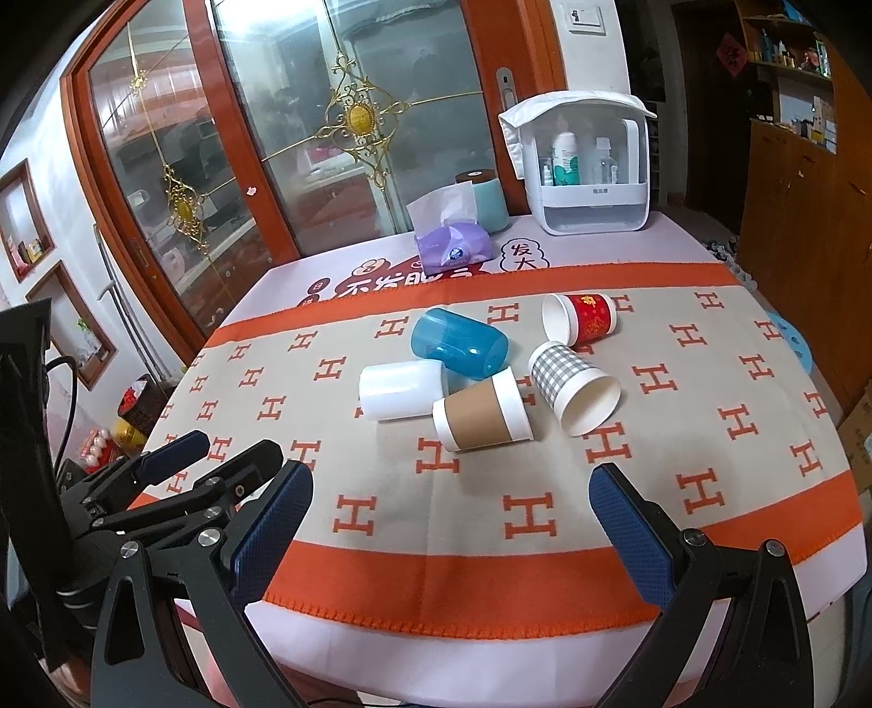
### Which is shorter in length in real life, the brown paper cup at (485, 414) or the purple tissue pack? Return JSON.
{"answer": "brown paper cup"}

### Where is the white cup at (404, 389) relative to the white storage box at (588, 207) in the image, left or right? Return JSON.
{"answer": "left"}

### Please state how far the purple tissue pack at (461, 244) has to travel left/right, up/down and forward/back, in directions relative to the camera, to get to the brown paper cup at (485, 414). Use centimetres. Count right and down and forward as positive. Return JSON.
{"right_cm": 1.1, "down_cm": 28.1, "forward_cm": -28.9}

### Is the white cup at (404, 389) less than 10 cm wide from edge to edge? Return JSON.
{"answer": true}

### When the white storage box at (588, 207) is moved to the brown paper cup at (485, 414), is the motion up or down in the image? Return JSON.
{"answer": "down"}

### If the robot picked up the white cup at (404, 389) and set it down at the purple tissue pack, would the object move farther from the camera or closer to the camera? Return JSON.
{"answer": "farther"}

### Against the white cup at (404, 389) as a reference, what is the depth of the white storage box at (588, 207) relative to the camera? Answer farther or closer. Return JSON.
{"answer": "farther"}

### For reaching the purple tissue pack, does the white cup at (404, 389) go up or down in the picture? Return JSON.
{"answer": "up"}

